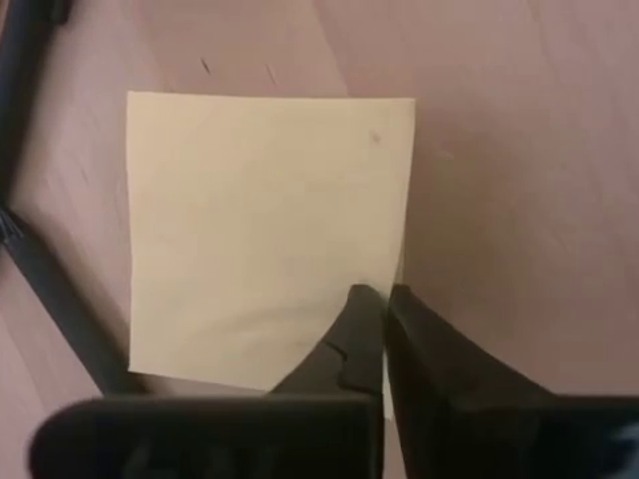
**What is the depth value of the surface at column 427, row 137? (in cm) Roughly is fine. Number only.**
10

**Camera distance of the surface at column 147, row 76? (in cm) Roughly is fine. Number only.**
11

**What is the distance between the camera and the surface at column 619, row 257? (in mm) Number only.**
91

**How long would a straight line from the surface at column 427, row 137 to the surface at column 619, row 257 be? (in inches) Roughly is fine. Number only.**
2

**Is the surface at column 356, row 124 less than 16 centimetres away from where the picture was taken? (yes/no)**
yes

